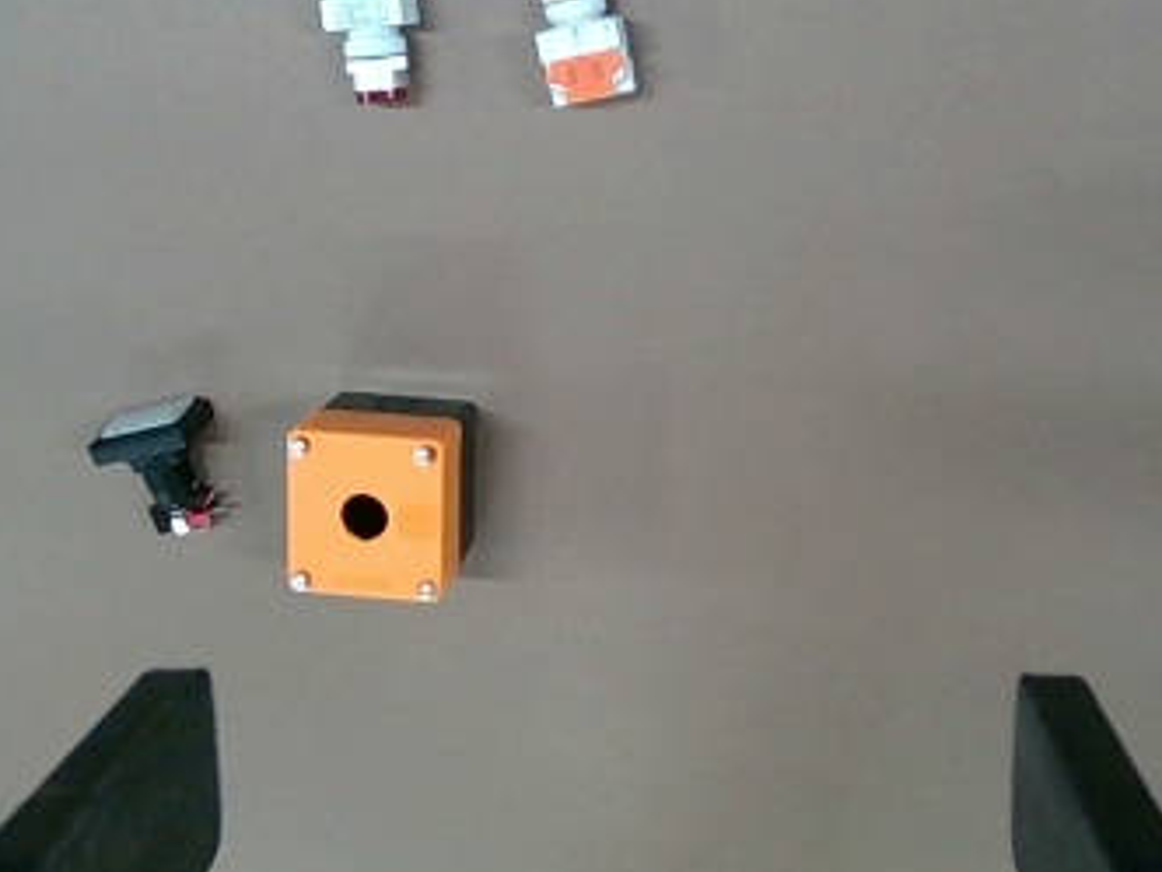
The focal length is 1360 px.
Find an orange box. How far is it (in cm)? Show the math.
Position in the image: (383, 523)
Opposite edges: (287, 494), (469, 499)
Span in the image = sqrt((469 - 287)^2 + (499 - 494)^2) = 182 px
Actual span ≈ 8.1 cm
Distance = focal length * actual span / span in the image = 1360 * 8.1 / 182 = 60.5 cm
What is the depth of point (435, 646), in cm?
68.3
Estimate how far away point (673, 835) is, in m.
0.690
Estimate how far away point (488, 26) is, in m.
0.629
